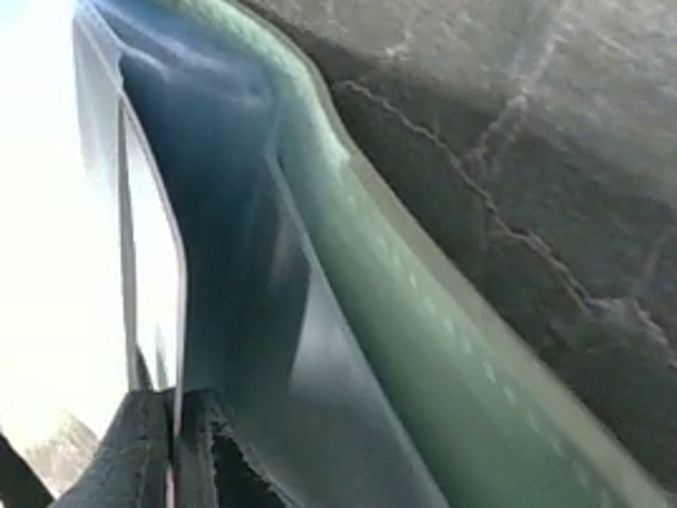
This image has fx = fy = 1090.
the spot at x=471, y=76 to the spot at x=205, y=84 dist (centimetres) = 4.1
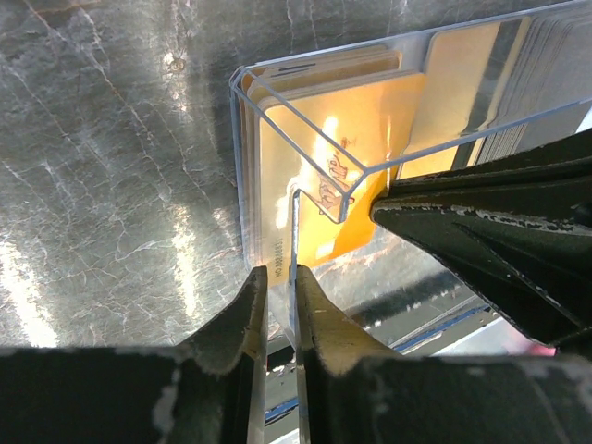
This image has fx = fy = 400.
the spot at x=202, y=193 to the spot at x=276, y=23 dist (centimetres) = 6.1
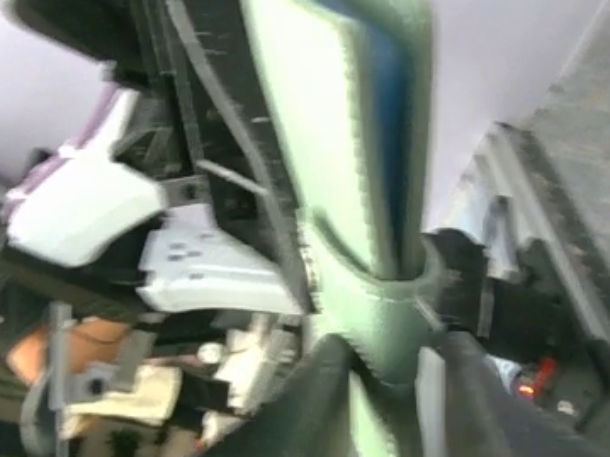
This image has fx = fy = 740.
the spot at x=289, y=444 to the spot at x=73, y=102 dist (centimetres) = 77.3
